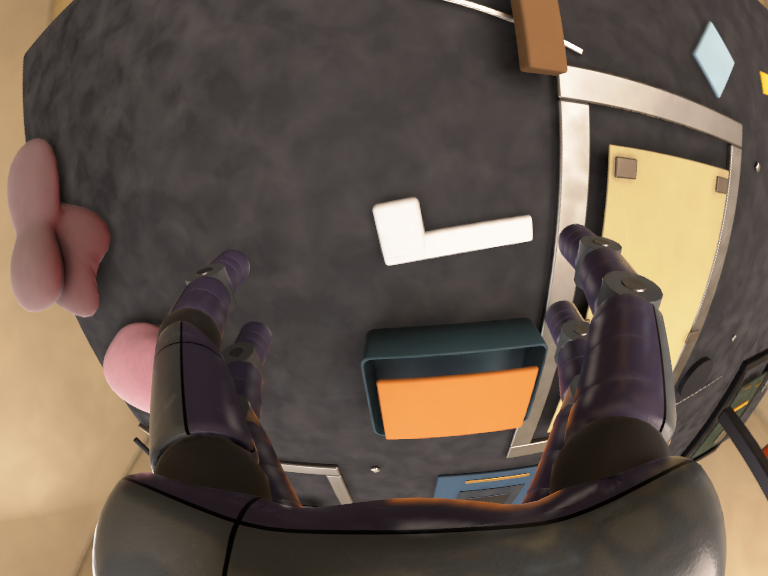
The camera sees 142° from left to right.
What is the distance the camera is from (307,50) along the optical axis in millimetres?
200

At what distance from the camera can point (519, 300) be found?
0.978 ft

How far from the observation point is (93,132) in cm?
21.9

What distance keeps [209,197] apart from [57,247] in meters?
0.261

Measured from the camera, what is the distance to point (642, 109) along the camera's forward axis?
188mm

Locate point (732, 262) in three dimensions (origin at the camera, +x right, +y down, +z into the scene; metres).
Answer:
(0.529, -0.039, 0.254)

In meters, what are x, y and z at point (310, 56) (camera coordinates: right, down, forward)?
(-0.061, -0.192, 0.203)

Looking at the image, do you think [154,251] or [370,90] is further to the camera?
[154,251]

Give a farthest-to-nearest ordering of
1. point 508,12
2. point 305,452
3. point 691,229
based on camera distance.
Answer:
point 305,452 → point 691,229 → point 508,12

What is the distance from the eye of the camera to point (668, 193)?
0.214 m

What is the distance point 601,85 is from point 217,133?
1.152ft

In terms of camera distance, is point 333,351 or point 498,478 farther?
point 498,478

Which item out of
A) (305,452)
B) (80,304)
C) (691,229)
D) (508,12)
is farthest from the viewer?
(305,452)

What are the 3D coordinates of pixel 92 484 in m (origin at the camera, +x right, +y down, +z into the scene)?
(-1.630, 1.098, 0.924)

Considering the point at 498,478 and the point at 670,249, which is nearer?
the point at 670,249

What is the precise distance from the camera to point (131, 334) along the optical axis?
1.048 feet

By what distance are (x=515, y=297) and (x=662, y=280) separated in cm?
19.4

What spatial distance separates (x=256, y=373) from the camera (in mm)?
133

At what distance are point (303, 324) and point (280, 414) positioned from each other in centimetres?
16.8

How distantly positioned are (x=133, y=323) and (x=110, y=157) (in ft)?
0.716

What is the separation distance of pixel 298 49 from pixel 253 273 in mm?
217

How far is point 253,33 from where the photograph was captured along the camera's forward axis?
190 mm

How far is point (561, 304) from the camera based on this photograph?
14.9 centimetres
